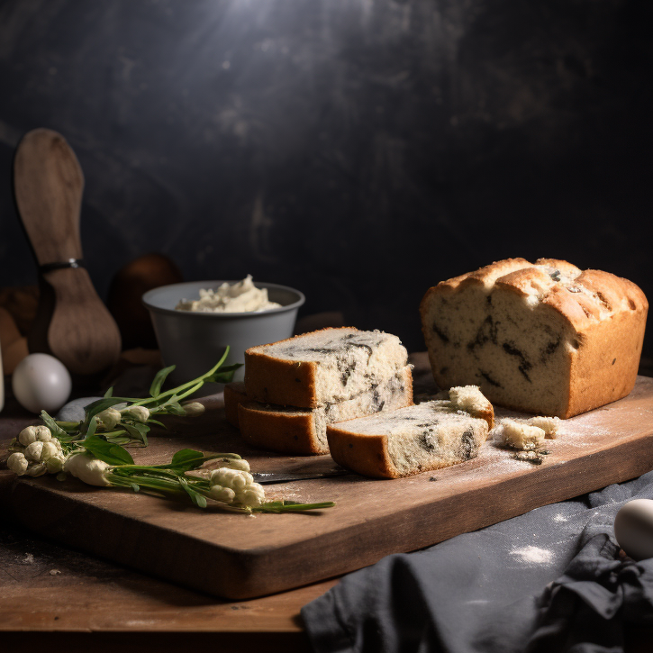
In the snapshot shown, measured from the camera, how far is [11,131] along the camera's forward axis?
4160 millimetres

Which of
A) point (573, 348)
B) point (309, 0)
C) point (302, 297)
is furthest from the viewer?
point (309, 0)

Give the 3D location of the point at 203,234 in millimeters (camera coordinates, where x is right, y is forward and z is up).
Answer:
(-534, 4387, 397)

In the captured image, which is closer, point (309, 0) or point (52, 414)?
point (52, 414)

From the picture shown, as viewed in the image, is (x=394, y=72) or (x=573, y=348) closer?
(x=573, y=348)

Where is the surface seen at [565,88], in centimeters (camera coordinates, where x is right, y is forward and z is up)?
(99, 419, 98)

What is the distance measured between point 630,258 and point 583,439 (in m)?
2.08

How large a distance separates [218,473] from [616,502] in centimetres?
89

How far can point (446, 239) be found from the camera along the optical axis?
4.38 m

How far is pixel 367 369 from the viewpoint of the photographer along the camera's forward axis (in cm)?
246

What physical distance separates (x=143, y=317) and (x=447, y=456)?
1.75 meters

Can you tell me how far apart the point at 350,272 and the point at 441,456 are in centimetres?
233

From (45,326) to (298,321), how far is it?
1192 mm

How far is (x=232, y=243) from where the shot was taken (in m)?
4.42

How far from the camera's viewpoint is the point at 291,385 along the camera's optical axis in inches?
93.4

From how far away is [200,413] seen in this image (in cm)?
268

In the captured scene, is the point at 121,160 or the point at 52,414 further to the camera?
the point at 121,160

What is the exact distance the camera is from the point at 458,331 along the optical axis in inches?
109

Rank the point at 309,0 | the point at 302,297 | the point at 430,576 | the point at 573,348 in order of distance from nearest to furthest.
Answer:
the point at 430,576 → the point at 573,348 → the point at 302,297 → the point at 309,0

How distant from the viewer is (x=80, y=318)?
10.5 ft

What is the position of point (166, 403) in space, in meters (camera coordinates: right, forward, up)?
(-0.40, 2.51, -0.19)

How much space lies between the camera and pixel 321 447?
2357 mm

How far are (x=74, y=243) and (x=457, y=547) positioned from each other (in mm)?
1818
